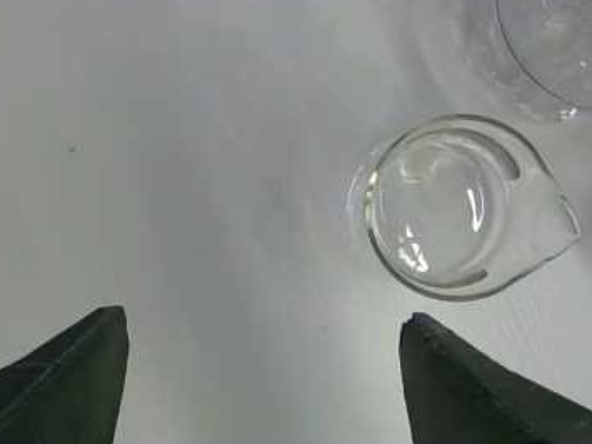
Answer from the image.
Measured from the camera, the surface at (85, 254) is 402 millimetres away.
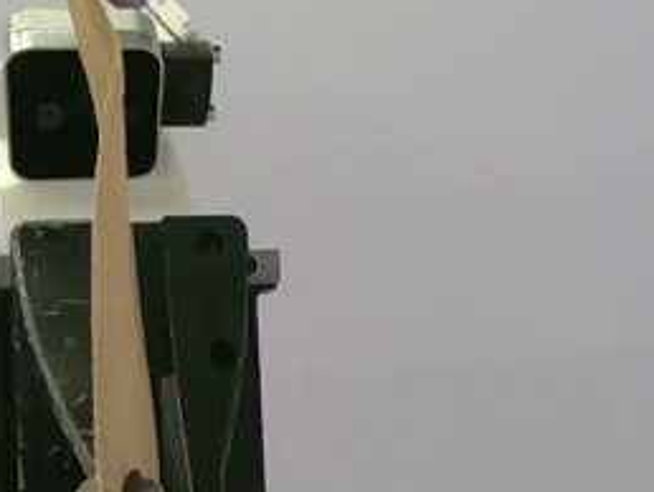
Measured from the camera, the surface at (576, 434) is 770 millimetres away.
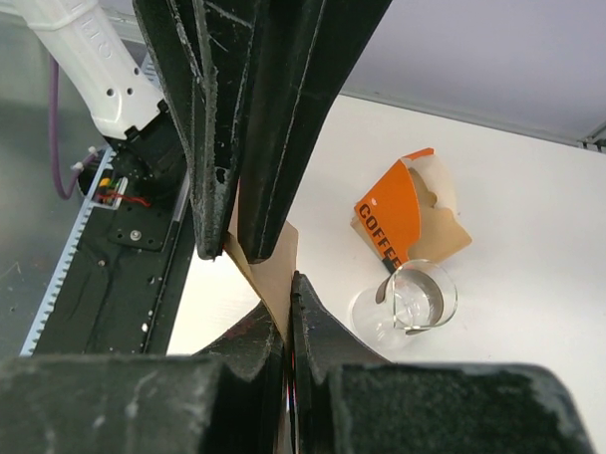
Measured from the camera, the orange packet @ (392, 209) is 500 millimetres away.
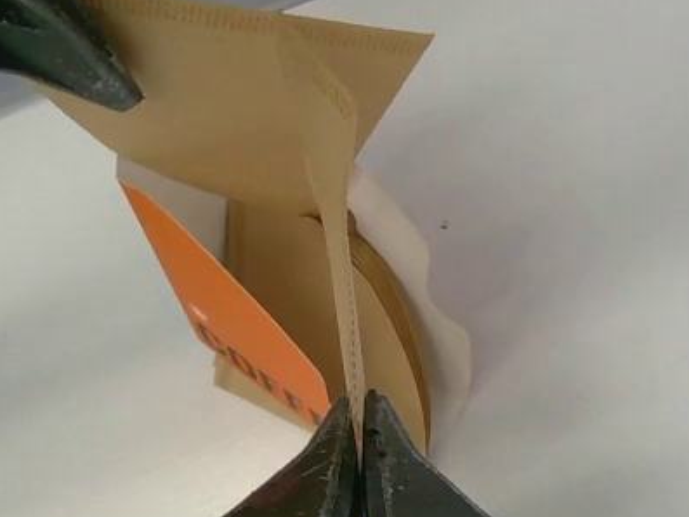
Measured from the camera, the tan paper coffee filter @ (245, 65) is 162 millimetres away.
